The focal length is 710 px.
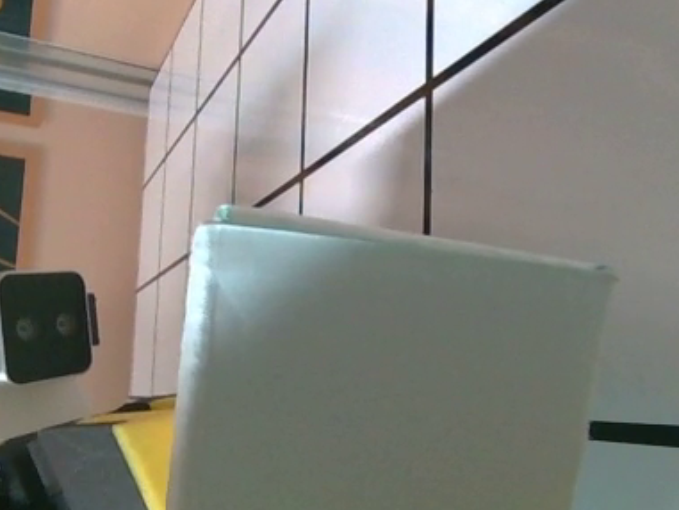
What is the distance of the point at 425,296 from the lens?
0.067m

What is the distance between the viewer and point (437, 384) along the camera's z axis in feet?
0.220

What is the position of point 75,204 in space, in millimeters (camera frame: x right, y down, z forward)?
(-271, -51, 725)

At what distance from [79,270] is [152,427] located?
54.8 cm

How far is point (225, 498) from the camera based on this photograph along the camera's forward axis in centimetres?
6.5

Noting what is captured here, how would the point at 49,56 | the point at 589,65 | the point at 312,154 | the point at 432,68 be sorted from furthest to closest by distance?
1. the point at 49,56
2. the point at 312,154
3. the point at 432,68
4. the point at 589,65

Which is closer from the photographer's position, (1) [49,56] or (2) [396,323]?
(2) [396,323]

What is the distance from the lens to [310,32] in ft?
1.048

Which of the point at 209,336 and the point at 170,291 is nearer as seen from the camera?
the point at 209,336

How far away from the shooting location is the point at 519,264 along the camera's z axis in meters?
0.068

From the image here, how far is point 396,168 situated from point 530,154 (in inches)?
2.58

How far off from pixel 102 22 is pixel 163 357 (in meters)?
0.330

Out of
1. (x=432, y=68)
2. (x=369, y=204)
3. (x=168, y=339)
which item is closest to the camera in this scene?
(x=432, y=68)

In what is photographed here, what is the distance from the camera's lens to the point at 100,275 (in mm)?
723

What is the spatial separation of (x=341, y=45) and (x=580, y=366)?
0.781 feet

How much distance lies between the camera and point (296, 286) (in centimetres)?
6.6

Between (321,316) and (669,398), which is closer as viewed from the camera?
(321,316)

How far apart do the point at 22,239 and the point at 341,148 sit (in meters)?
0.528

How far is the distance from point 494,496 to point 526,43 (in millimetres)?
140

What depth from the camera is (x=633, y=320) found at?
139 mm

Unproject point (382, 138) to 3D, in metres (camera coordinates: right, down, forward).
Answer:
(0.014, -0.039, 0.246)

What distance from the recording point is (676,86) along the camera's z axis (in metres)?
0.138

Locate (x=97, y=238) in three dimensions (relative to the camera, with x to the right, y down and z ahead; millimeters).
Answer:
(-250, -17, 725)
